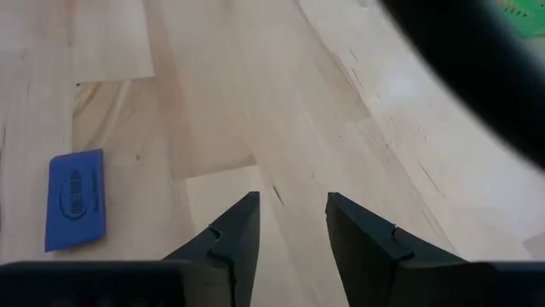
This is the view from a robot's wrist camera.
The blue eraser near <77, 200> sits 0.123 m from the camera.
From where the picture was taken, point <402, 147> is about 0.187 m away.
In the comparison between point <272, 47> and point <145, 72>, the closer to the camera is point <145, 72>.
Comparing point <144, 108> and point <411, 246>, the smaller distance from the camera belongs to point <411, 246>.
